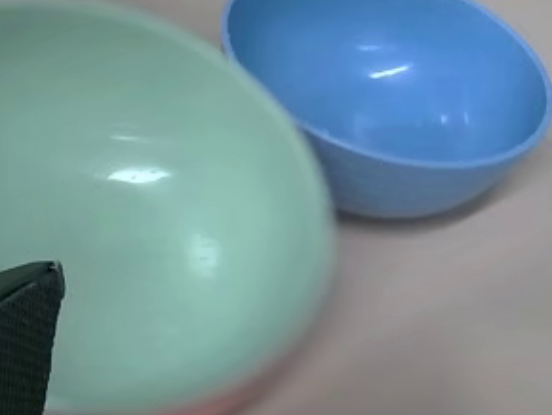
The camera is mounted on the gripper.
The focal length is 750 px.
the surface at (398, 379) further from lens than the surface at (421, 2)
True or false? false
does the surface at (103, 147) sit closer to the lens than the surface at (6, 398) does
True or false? false
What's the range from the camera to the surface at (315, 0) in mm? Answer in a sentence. The camera is 335 millimeters from the surface at (315, 0).
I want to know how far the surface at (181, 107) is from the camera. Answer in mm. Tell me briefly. Roughly 263 millimeters from the viewpoint.
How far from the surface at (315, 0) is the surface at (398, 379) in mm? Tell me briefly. Somewhere around 172 millimeters.
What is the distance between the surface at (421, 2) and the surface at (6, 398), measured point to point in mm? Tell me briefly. Roughly 305 millimeters.
